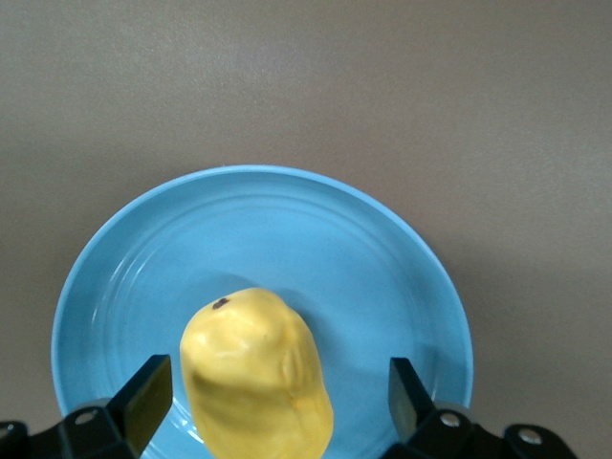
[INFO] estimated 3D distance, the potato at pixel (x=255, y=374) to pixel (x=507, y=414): 14.6 centimetres
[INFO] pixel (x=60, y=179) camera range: 18.8 centimetres
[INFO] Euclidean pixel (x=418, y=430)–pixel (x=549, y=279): 13.1 centimetres
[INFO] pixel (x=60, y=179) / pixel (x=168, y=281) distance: 7.7 centimetres
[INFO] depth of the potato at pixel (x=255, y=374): 14.4 centimetres
